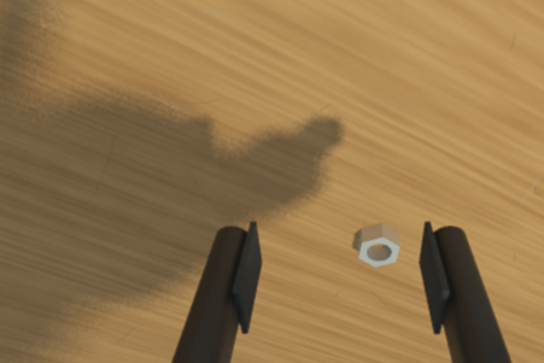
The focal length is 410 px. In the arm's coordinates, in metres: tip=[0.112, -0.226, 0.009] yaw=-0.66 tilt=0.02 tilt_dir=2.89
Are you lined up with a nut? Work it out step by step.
Nut: pixel (378, 251)
Where the gripper would land: (342, 93)
Error right in the picture ≈ 0.018 m
Error up in the picture ≈ -0.091 m
Picture right, in the arm's axes = (cos(yaw), sin(yaw)) = (cos(-0.66), sin(-0.66)) = (0.790, -0.613)
Picture up, in the arm's axes = (-sin(yaw), cos(yaw)) = (0.613, 0.790)
Move = error right × picture right + error up × picture up = 0.018 × (0.790, -0.613) + (-0.091) × (0.613, 0.790) = (-0.042, -0.083) m
Target = tip + move = (0.112, -0.226) + (-0.042, -0.083) = (0.070, -0.309) m
Length of the move = √((-0.042)² + (-0.083)²) = 0.093 m
Lined up (within 0.02 m)? 0.093 ≥ 0.02, so no
